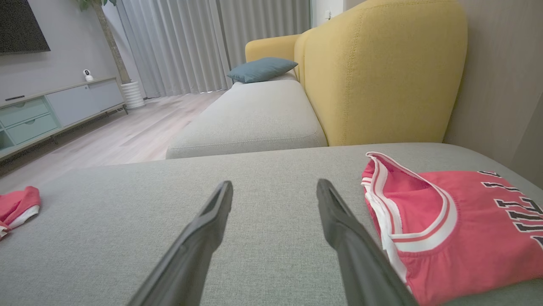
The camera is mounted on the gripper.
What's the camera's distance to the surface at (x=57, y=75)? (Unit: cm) 224.6
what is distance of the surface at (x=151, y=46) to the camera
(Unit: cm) 341.4
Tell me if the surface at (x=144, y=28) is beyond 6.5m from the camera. no
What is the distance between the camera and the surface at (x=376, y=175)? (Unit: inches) 11.4
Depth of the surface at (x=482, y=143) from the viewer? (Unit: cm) 47.5
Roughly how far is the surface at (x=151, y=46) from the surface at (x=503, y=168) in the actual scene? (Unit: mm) 4415
